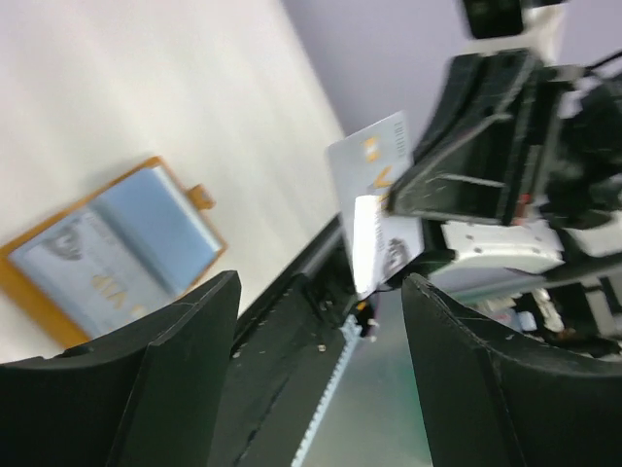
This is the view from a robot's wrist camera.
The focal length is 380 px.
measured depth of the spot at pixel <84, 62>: 0.298m.
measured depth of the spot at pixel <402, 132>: 0.195m.
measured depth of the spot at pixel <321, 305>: 0.464m.
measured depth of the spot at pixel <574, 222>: 0.309m.
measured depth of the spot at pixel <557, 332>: 1.223m.
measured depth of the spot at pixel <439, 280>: 0.837m.
